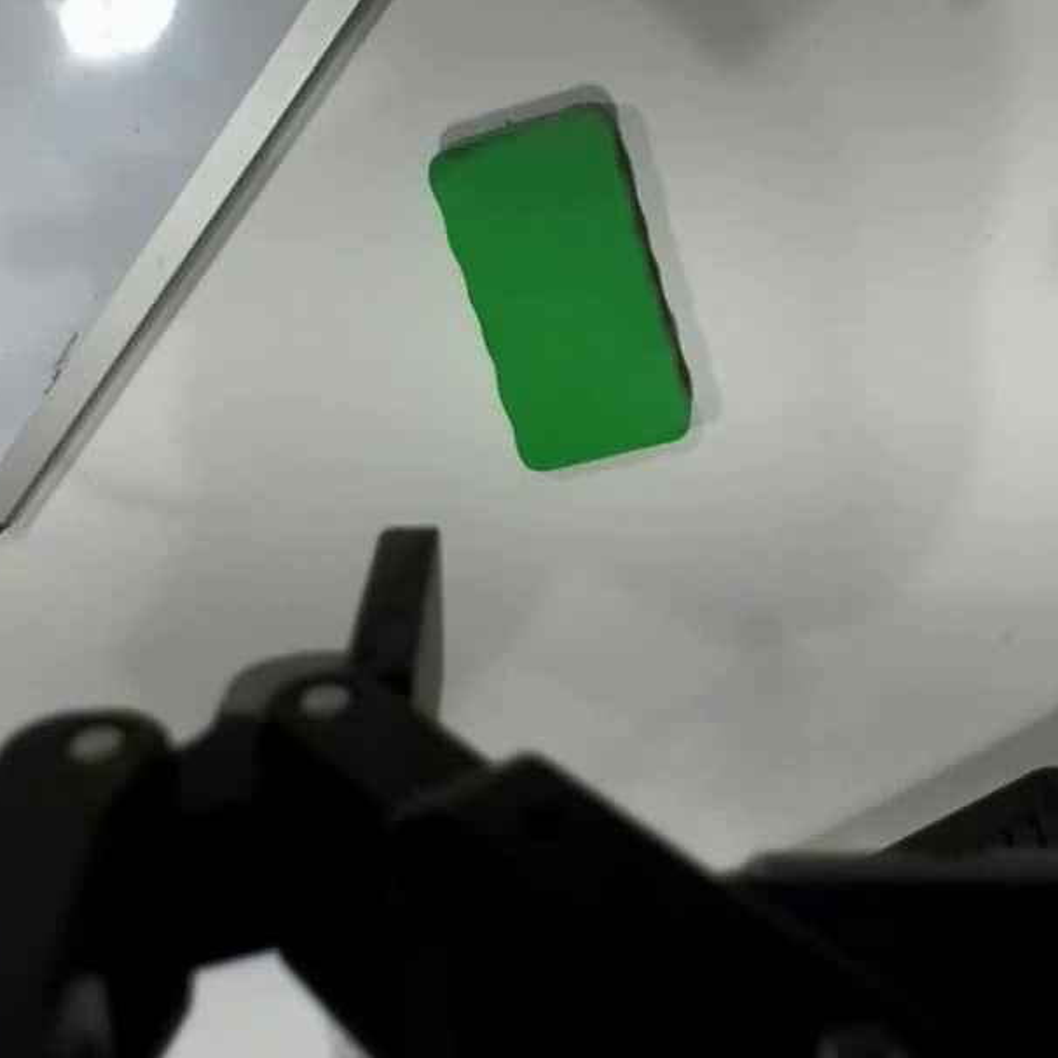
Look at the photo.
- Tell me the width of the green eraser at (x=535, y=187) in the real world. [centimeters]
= 5.4
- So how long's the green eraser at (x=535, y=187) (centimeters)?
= 10.2
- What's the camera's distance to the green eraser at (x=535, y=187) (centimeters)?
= 37.0
